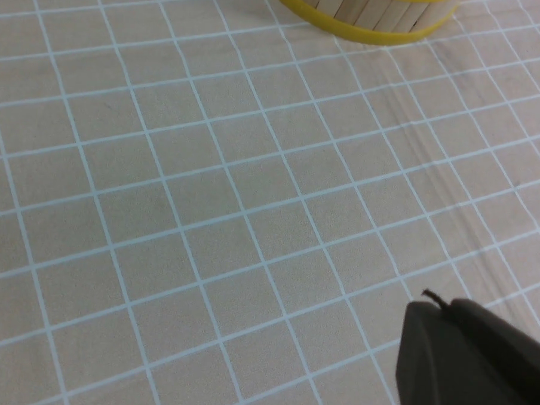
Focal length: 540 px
how far away is the surface at <383, 279> from the camera in this shot -> 403 millimetres
What's the camera's distance to the surface at <130, 162>? -> 376 millimetres
Please report the distance between the lens and the surface at <205, 195>. -> 384 millimetres
camera distance: the surface at <233, 314> less than the surface at <528, 83>? True or false? -> True
How far apart are the surface at <528, 83> and the surface at <130, 162> in real space, point to point? -> 409 millimetres
What's the distance between the surface at <233, 314> and the surface at <383, 279>? -> 119 millimetres
